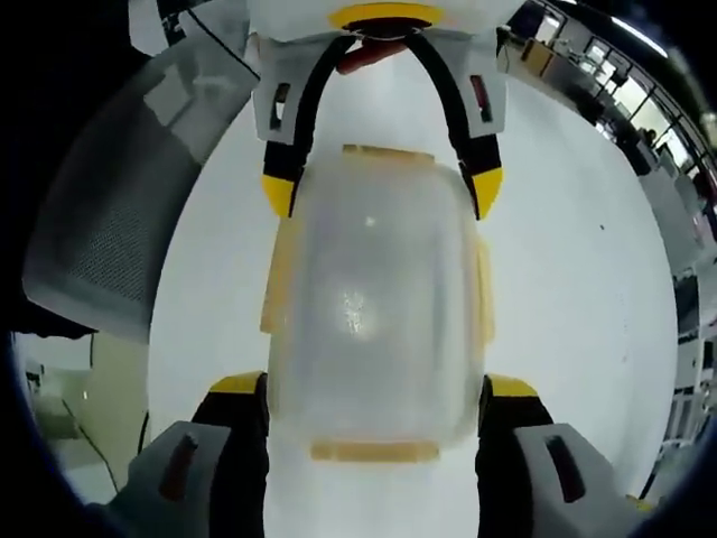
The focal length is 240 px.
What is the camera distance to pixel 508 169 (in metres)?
0.249

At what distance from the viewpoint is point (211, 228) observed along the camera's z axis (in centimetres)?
20.0

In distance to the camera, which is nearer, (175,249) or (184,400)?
(184,400)

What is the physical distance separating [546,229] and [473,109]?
0.220m

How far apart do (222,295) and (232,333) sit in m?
0.035

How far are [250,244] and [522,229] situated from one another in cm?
28.1

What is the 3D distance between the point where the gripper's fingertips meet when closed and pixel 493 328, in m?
0.116

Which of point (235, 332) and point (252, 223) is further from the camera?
point (252, 223)

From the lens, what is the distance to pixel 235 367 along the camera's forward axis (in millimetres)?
163

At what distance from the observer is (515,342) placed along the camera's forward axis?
18.2 cm

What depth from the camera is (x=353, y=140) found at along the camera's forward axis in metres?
0.242

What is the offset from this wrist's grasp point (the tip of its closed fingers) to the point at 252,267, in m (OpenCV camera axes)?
(-0.111, -0.060, 0.063)

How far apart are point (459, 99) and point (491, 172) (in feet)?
0.147

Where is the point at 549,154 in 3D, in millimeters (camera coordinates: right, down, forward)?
(314, -204, 280)

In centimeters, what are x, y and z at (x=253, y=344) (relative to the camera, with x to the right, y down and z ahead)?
(-9.1, 5.8, 17.1)

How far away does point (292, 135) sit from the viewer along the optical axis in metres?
0.102

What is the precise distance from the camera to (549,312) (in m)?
0.193

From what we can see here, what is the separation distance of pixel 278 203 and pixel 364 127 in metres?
0.185

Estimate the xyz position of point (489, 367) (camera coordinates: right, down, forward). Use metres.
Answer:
(0.105, 0.081, 0.175)

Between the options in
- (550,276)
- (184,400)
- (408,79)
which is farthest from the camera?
(408,79)

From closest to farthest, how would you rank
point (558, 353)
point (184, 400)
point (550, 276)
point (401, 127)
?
point (184, 400) → point (558, 353) → point (550, 276) → point (401, 127)

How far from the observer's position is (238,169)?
224mm

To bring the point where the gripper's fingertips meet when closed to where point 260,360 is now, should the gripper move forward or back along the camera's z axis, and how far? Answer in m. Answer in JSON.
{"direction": "forward", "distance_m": 0.040}

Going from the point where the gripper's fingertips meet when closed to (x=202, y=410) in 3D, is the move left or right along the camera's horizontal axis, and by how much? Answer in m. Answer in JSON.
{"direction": "left", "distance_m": 0.070}

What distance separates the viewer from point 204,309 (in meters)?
0.175

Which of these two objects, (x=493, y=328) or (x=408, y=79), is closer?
(x=493, y=328)

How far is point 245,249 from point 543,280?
0.301 metres
